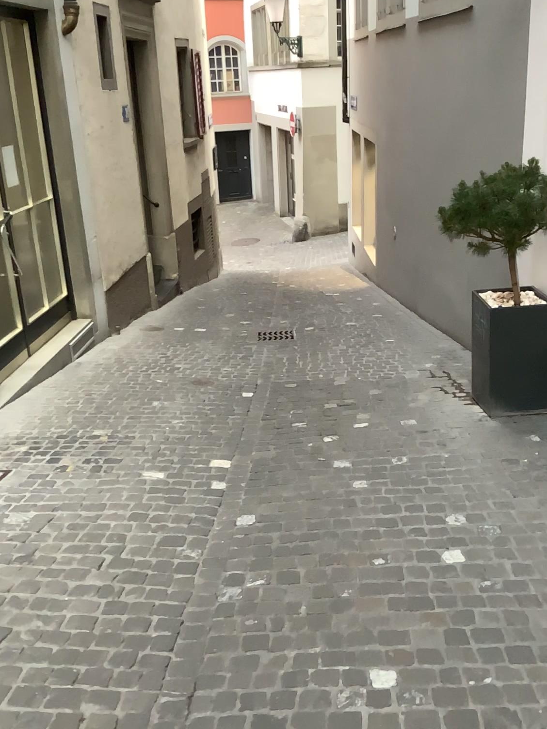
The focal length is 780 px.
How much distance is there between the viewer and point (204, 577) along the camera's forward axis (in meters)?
3.04

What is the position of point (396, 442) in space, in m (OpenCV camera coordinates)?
(0.70, 0.44, 4.40)

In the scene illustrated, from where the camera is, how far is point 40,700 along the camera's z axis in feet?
7.72

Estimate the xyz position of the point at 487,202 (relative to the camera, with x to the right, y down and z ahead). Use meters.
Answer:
(1.28, -0.97, 4.59)

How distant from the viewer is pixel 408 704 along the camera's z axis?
2.22 metres

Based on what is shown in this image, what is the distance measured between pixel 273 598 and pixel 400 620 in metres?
0.48

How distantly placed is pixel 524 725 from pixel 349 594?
2.81 ft

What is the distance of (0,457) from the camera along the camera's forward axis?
14.3 ft

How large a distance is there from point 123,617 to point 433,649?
3.55 ft

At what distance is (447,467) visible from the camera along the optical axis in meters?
3.97

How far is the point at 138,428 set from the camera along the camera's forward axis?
4795 mm

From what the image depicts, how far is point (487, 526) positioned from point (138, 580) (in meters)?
1.47

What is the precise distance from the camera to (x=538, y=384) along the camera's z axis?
15.4 ft

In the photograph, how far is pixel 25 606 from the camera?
2849mm

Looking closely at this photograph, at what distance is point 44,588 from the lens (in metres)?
2.97

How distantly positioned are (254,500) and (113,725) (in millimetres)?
1590

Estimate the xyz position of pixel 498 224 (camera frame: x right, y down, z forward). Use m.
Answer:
(1.31, -0.82, 4.47)
